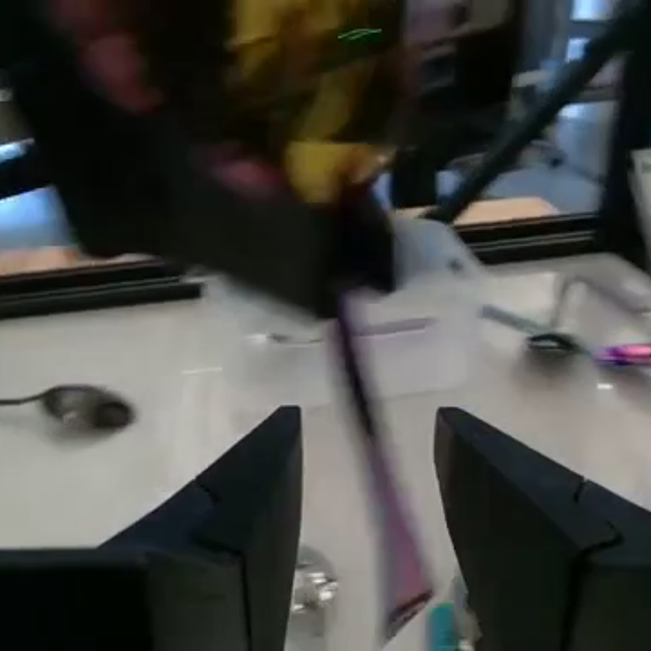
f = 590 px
Which way, and how far, should the hand shift sideways to be centered on the black spoon located at (x=82, y=405)? (in inches)

7.2 inches left

Ignoring left-right and up-down, how far ahead of the fingers along the tool axis is the black spoon located at (x=82, y=405)? (in inches)

11.5 inches

